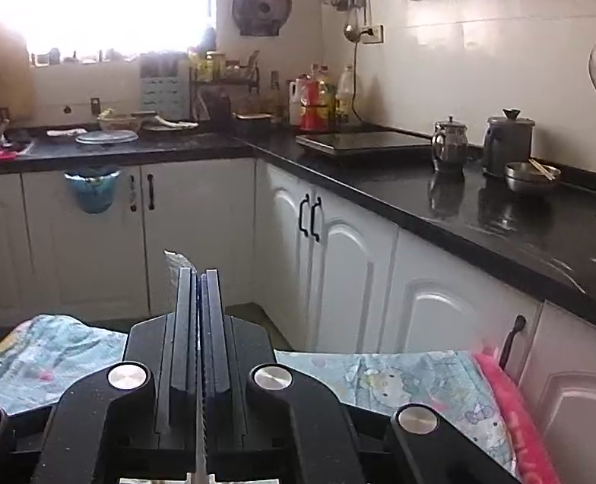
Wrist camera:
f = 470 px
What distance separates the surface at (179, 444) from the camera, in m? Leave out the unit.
0.07
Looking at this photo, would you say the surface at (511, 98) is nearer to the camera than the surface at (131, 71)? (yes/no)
yes
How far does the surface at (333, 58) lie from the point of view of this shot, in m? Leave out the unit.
2.09
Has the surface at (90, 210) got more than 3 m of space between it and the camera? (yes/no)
no
